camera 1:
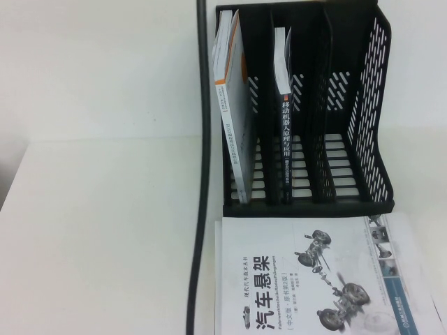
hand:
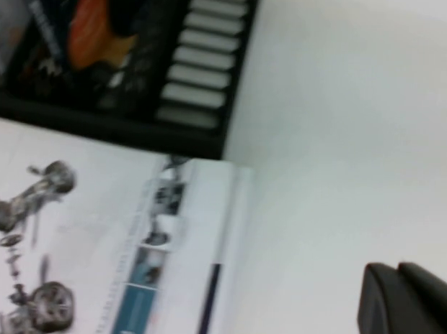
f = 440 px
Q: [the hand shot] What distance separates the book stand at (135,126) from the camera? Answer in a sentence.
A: The book stand at (135,126) sits about 32.4 centimetres away.
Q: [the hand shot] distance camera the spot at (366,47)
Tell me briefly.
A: 50.2 centimetres from the camera.
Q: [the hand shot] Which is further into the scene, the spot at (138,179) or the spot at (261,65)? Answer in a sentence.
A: The spot at (261,65) lies farther out.
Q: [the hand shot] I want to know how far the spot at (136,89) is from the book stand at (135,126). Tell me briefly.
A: Looks like 7.5 centimetres.
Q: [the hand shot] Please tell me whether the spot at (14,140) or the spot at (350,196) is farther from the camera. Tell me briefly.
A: The spot at (350,196), by depth.
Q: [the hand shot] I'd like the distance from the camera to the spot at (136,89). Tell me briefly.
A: About 38.8 centimetres from the camera.
